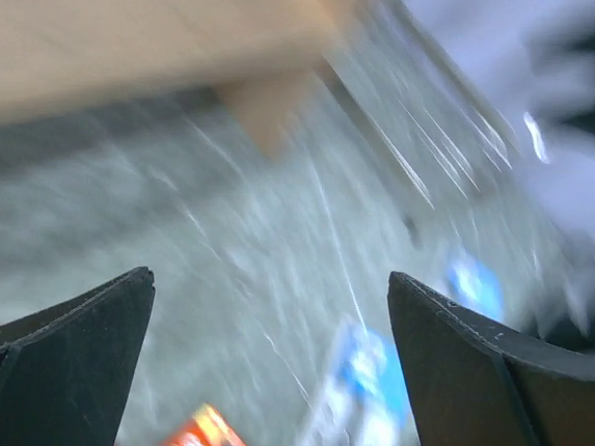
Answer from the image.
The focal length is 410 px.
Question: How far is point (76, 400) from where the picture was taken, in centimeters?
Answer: 9.3

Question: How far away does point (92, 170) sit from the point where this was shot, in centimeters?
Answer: 45.5

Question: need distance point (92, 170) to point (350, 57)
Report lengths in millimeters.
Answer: 526

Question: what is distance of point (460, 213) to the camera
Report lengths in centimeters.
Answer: 69.0

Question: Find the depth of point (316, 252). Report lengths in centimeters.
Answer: 52.8

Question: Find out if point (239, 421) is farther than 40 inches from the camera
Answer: no

